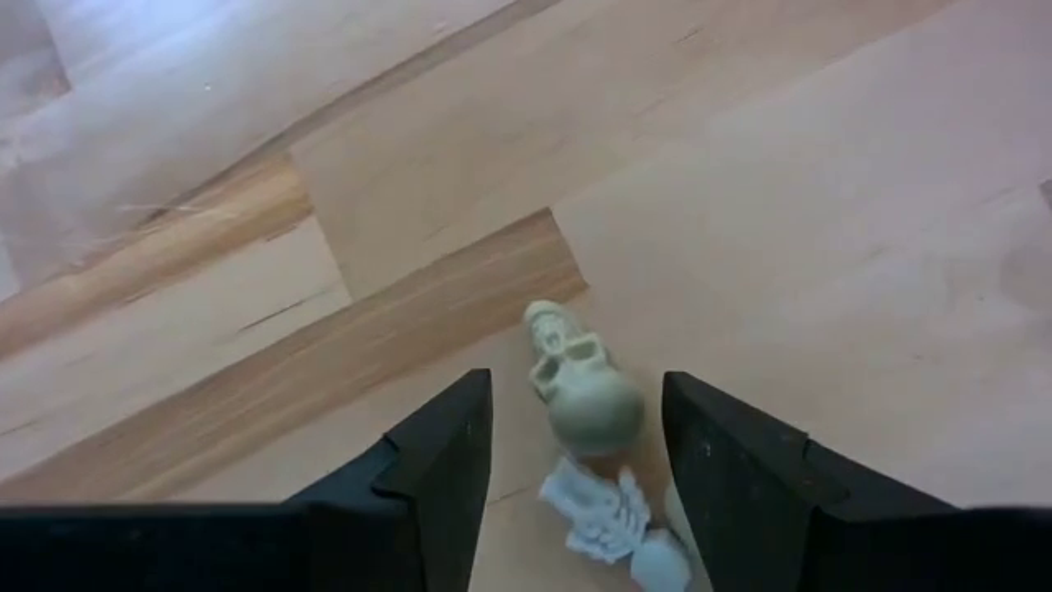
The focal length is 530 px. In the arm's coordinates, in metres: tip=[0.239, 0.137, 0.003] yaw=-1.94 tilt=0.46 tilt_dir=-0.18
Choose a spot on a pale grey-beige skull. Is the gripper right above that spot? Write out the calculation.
Pale grey-beige skull: at (579, 392)
Spot straight below the gripper: (580, 393)
Gap right in the image ≈ 0.000 m
Gap up in the image ≈ 0.000 m
Image right, in the arm's axes = (cos(yaw), sin(yaw)) = (cos(-1.94), sin(-1.94)) = (-0.361, -0.933)
Image up, in the arm's axes = (-sin(yaw), cos(yaw)) = (0.933, -0.361)
Move = gap right × image right + gap up × image up = 0.000 × (-0.361, -0.933) + 0.000 × (0.933, -0.361) = (0.000, 0.000) m
New position = tip + move = (0.239, 0.137) + (0.000, 0.000) = (0.239, 0.137) m
Length of the move = √(0.000² + 0.000²) = 0.000 m
Lined up (within 0.02 m)? 0.000 < 0.02, so yes
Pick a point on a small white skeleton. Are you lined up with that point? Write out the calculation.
Small white skeleton: at (607, 513)
Spot straight below the gripper: (580, 393)
Gap right in the image ≈ 0.005 m
Gap up in the image ≈ -0.025 m
Image right, in the arm's axes = (cos(yaw), sin(yaw)) = (cos(-1.94), sin(-1.94)) = (-0.361, -0.933)
Image up, in the arm's axes = (-sin(yaw), cos(yaw)) = (0.933, -0.361)
Move = gap right × image right + gap up × image up = 0.005 × (-0.361, -0.933) + (-0.025) × (0.933, -0.361) = (-0.025, 0.004) m
New position = tip + move = (0.239, 0.137) + (-0.025, 0.004) = (0.214, 0.141) m
Length of the move = √((-0.025)² + 0.004²) = 0.025 m
Lined up (within 0.02 m)? 0.025 ≥ 0.02, so no
